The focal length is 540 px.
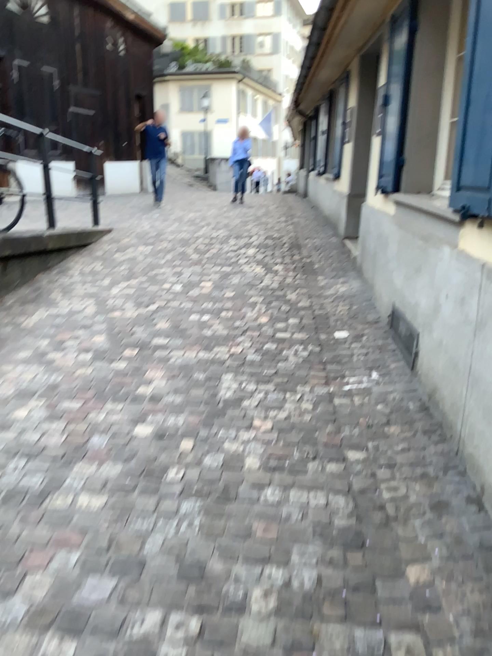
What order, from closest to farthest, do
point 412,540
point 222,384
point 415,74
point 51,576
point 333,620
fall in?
1. point 333,620
2. point 51,576
3. point 412,540
4. point 222,384
5. point 415,74

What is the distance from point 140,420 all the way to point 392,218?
2.20 m

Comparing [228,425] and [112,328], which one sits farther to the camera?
[112,328]

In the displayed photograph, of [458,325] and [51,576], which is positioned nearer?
[51,576]

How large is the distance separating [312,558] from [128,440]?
40.3 inches

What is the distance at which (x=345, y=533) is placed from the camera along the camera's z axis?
193 centimetres

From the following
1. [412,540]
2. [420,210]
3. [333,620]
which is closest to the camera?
[333,620]

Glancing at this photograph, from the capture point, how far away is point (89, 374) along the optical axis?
3.08 metres

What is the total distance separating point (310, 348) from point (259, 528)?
1680mm

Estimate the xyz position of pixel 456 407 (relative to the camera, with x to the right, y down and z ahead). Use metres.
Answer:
(0.94, 0.38, 2.40)

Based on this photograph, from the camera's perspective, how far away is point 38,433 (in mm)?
2506

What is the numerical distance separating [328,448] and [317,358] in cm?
97

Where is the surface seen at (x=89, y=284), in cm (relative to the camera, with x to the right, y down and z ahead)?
(-135, -32, 470)

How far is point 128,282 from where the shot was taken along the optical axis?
4.81 metres

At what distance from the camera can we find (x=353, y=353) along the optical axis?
3.38m

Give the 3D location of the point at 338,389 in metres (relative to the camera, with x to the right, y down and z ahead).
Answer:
(0.51, 0.37, 2.95)

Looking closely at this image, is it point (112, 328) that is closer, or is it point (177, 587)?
point (177, 587)

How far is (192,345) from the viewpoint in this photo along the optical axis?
11.4 feet

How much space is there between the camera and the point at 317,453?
7.84 ft

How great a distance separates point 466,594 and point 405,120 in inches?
114

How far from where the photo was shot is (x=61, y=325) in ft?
12.4

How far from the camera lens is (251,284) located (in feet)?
15.8

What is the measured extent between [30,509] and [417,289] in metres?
2.17
